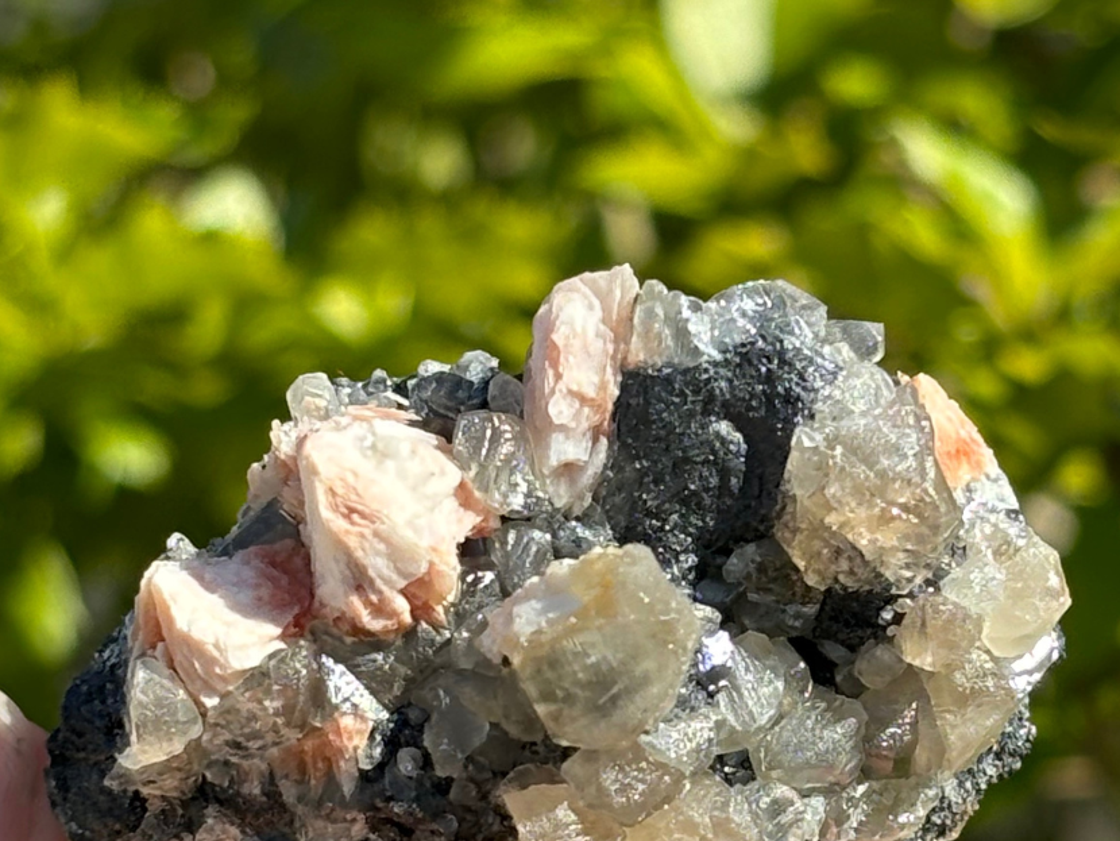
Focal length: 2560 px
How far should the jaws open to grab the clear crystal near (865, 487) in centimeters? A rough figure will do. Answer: about 1 centimeter
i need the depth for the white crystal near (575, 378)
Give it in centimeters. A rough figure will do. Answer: about 12 centimeters
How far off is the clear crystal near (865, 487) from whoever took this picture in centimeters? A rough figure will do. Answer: about 12 centimeters
